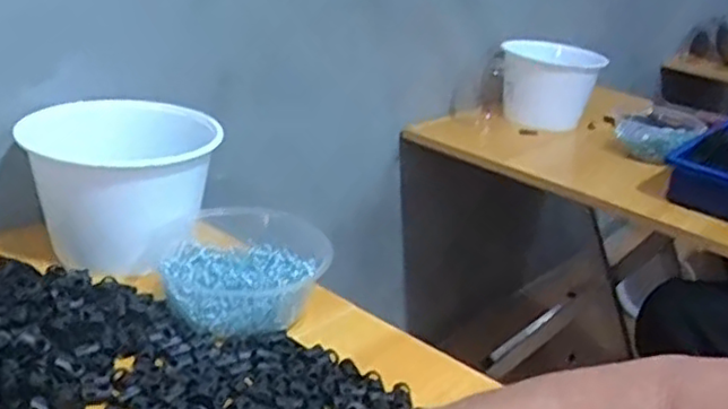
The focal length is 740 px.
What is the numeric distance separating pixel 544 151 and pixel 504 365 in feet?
1.50

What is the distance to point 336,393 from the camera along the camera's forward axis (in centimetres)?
50.4

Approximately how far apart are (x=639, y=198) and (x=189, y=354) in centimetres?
64.3

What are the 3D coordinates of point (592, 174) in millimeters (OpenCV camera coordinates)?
(339, -44, 1094)

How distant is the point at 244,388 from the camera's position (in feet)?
1.64

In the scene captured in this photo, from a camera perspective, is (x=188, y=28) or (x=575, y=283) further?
(x=575, y=283)

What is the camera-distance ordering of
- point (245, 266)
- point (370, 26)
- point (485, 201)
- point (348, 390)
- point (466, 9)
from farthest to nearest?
point (485, 201) > point (466, 9) > point (370, 26) > point (245, 266) > point (348, 390)

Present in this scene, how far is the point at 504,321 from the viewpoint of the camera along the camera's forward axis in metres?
1.70

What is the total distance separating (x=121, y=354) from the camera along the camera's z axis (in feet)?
1.72

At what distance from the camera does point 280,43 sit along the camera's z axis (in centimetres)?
87.6

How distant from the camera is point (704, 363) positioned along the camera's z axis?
1.050ft

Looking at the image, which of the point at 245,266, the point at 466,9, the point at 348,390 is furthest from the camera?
the point at 466,9

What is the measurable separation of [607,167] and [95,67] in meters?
0.73

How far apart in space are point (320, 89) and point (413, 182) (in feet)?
1.95

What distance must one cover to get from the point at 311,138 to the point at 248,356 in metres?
0.49

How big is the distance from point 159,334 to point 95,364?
53 mm

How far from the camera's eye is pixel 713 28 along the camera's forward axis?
191.6cm

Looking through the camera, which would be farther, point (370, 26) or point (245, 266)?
point (370, 26)

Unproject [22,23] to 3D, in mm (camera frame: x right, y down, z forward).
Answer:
(-300, -159, 650)

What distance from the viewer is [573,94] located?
1.18 m

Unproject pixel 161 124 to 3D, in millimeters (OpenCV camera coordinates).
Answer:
(-179, -70, 652)

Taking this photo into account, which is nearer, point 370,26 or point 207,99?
point 207,99

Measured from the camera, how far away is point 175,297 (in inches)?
22.24
